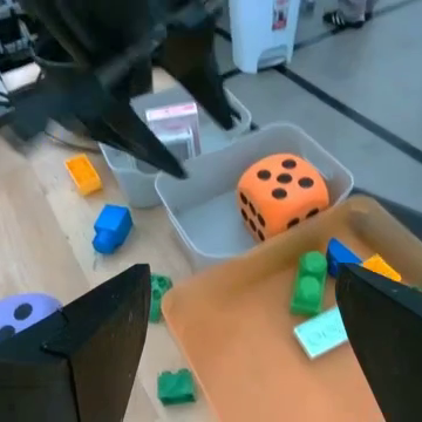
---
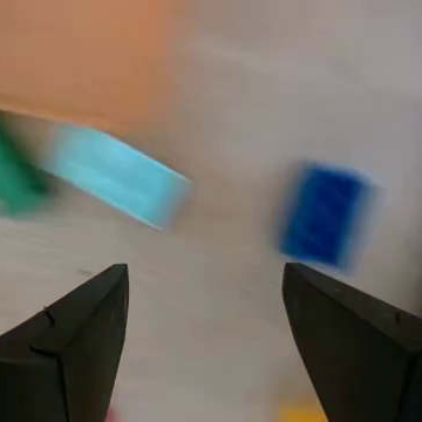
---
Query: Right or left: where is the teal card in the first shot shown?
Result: Right
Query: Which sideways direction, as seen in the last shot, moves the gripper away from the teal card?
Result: Right
